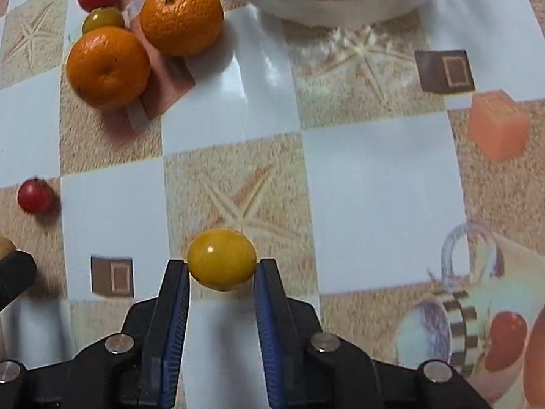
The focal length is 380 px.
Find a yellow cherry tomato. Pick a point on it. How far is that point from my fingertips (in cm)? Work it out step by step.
Where the fingertips would meet: pixel (222, 281), depth ≈ 12.9 cm
Yellow cherry tomato: pixel (221, 259), depth ≈ 11.5 cm
Ahead = object depth - fingertip depth = 11.5 - 12.9 = -1.4 cm
Right of the fingertips ≈ -0.1 cm
Down from the fingertips ≈ -1.1 cm
Total distance = sqrt(ahead^2 + right^2 + down^2) = sqrt((-1.4)^2 + (-0.1)^2 + (-1.1)^2) = 1.8 cm
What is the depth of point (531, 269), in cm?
11.0
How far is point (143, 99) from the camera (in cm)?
17.8
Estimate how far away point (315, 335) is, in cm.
7.6
